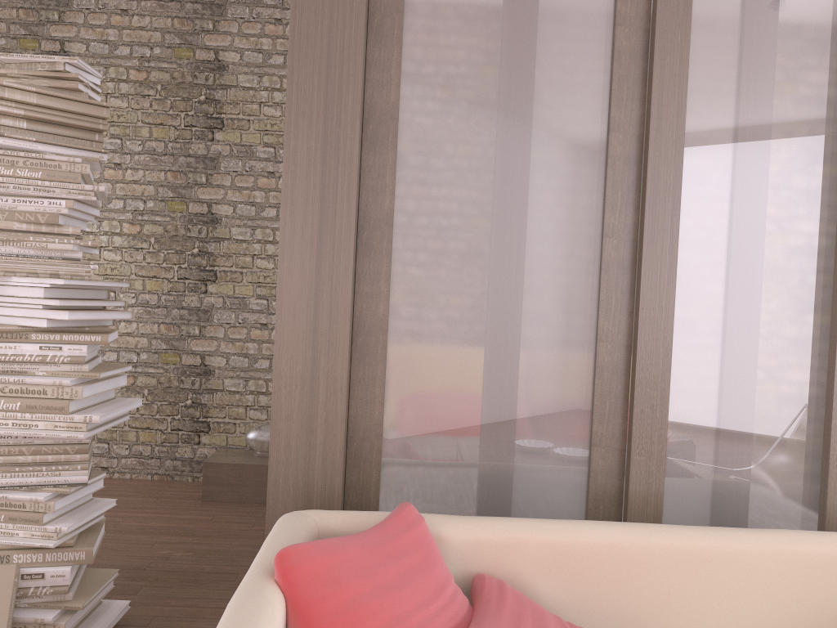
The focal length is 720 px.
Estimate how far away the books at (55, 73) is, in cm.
262.2
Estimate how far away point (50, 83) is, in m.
2.62
